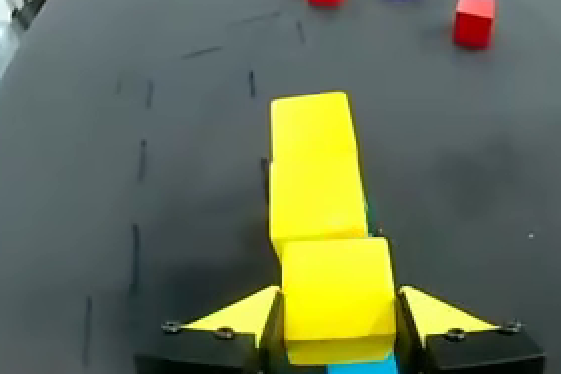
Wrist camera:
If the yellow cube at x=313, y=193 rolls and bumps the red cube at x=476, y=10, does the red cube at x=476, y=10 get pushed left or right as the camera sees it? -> Right.
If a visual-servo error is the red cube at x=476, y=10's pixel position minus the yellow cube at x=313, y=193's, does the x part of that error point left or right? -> Right.
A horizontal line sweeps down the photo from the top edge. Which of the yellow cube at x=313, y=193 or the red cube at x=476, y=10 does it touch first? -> The red cube.
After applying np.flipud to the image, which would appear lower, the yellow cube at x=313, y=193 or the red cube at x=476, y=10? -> The red cube.
